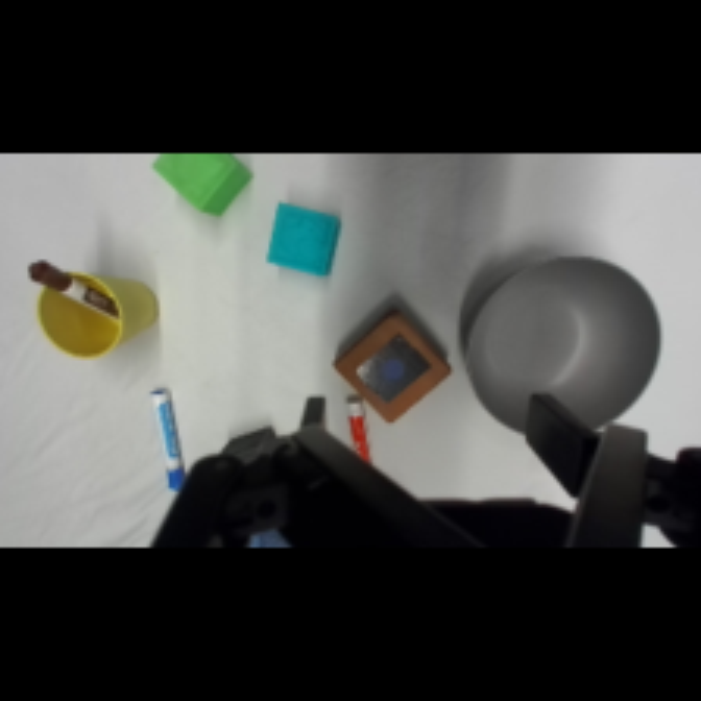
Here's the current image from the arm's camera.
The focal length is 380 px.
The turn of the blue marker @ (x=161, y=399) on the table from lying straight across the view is 87 degrees.
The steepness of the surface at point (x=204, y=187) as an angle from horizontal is 1 degree.
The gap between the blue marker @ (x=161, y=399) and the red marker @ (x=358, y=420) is 20.7 centimetres.
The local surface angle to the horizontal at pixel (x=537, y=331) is 1 degree.
